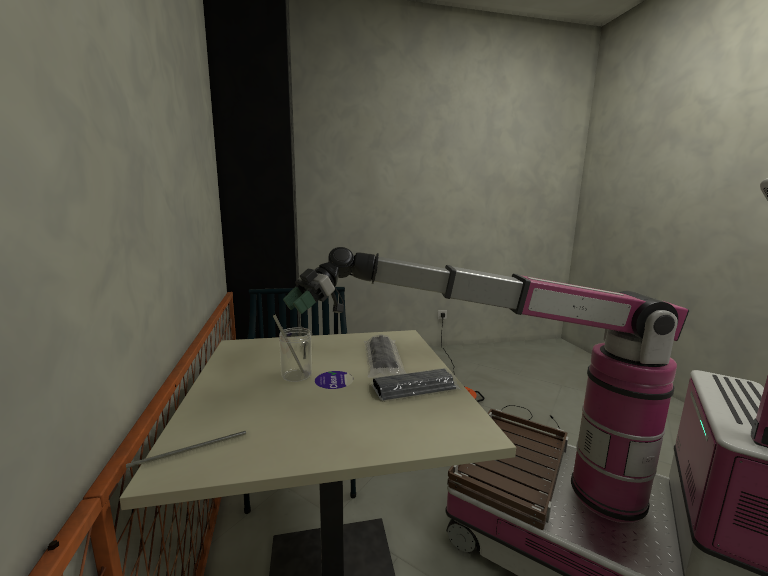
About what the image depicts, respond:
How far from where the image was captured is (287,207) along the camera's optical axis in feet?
6.576

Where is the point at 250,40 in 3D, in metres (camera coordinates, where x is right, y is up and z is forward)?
(-0.668, 1.238, 1.797)

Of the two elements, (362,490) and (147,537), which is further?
(362,490)

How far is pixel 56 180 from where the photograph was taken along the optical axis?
575 millimetres

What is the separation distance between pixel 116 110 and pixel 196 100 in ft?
2.800

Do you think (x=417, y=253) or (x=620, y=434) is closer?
(x=620, y=434)

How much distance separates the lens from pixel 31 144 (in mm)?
522

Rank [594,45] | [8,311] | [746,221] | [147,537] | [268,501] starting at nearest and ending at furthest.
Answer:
[8,311] < [147,537] < [268,501] < [746,221] < [594,45]

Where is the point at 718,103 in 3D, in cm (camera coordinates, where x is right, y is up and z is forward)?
(197.9, 109.2, 212.6)

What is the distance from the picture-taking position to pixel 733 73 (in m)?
2.047

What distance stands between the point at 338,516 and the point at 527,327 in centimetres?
278.7

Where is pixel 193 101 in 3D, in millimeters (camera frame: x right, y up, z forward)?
(-777, 760, 1465)

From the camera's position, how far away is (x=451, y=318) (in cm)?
324.8

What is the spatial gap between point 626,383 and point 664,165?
7.076 ft

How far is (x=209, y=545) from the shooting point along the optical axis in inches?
51.57

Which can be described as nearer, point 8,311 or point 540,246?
point 8,311

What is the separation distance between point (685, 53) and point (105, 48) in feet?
10.231

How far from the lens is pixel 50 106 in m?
0.568

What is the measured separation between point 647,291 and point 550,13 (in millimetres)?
2230

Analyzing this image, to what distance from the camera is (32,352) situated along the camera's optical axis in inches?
19.94

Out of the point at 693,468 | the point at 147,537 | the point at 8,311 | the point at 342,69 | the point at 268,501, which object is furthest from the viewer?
the point at 342,69

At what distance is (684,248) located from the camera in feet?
7.688

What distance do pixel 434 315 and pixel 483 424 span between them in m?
2.383
